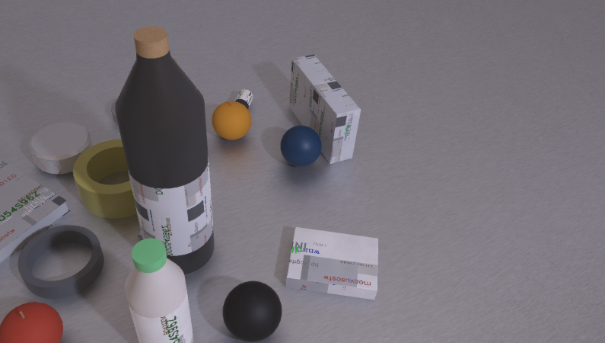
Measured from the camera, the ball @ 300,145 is 781 mm away.
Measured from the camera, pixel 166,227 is 603 mm away.
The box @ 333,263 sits 670 mm from the camera.
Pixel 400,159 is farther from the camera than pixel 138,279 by 360 mm.
